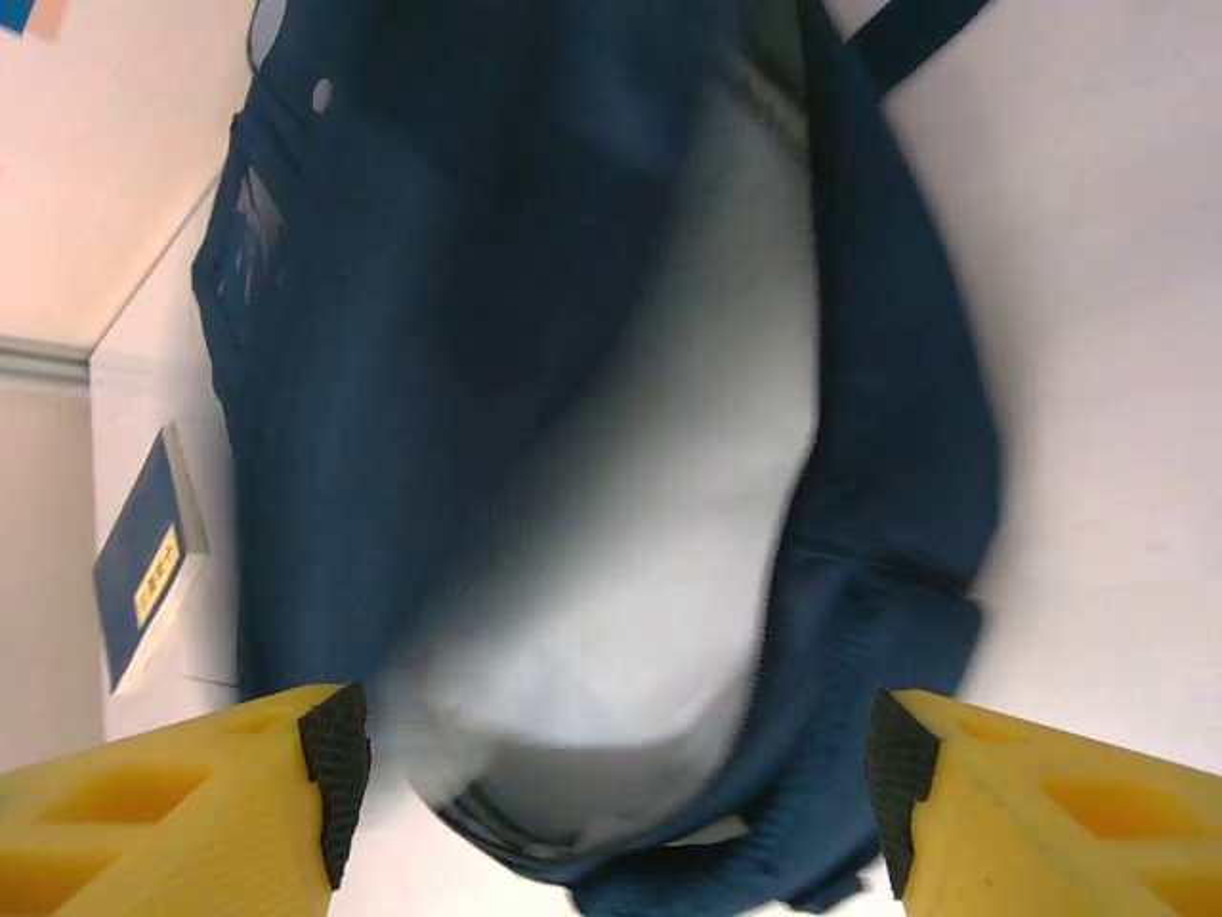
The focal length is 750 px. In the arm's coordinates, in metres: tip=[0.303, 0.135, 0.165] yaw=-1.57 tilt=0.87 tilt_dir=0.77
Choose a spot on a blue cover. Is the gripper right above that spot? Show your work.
Blue cover: at (468, 211)
Spot straight below the gripper: (935, 634)
Error right in the picture ≈ -0.147 m
Error up in the picture ≈ 0.144 m
Picture right, in the arm's axes = (cos(yaw), sin(yaw)) = (cos(-1.57), sin(-1.57)) = (0.001, -1.000)
Picture up, in the arm's axes = (-sin(yaw), cos(yaw)) = (1.000, 0.001)
Move = error right · picture right + error up · picture up = -0.147 · (0.001, -1.000) + 0.144 · (1.000, 0.001) = (0.144, 0.147) m
Target = tip + move = (0.303, 0.135) + (0.144, 0.147) = (0.447, 0.282) m
Length of the move = √(0.144² + 0.147²) = 0.206 m
Lined up (within 0.02 m)? 0.206 ≥ 0.02, so no
